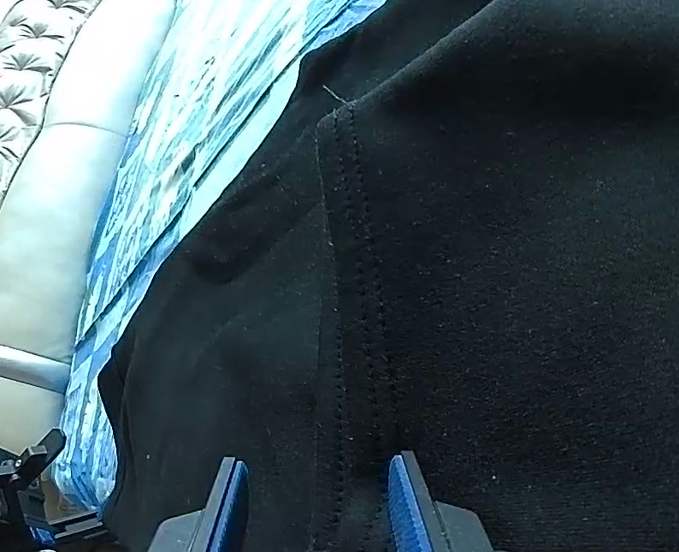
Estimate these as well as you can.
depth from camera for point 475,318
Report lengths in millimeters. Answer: Approx. 119 mm.
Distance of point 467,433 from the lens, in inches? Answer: Approx. 4.5 in.
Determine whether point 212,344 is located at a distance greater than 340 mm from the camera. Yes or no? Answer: No.
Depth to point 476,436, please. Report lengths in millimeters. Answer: Approx. 111 mm.
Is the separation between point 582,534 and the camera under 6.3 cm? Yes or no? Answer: No.
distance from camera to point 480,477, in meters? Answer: Approx. 0.107 m.
